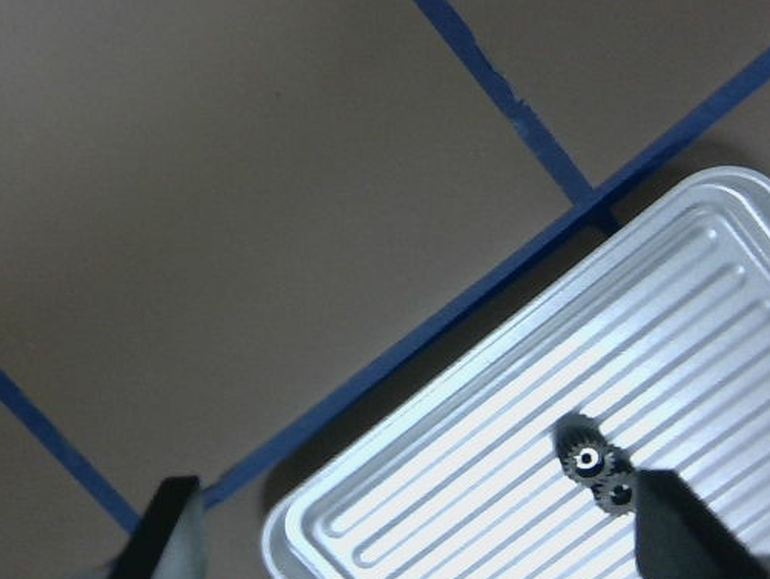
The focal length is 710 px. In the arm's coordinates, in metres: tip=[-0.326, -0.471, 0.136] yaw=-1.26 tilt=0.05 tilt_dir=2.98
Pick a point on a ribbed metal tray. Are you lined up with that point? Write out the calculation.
Ribbed metal tray: at (698, 335)
Going straight down, the gripper lands at: (399, 324)
Error right in the picture ~ 0.124 m
Error up in the picture ~ -0.006 m
Picture right, in the arm's axes = (cos(yaw), sin(yaw)) = (cos(-1.26), sin(-1.26)) = (0.306, -0.952)
Picture up, in the arm's axes = (-sin(yaw), cos(yaw)) = (0.952, 0.306)
Move = error right * picture right + error up * picture up = 0.124 * (0.306, -0.952) + (-0.006) * (0.952, 0.306) = (0.032, -0.120) m
Goal = tip + move = (-0.326, -0.471) + (0.032, -0.120) = (-0.294, -0.591) m
Distance to move = sqrt(0.032**2 + (-0.120)**2) = 0.124 m
Lined up (within 0.02 m)? 0.124 >= 0.02, so no
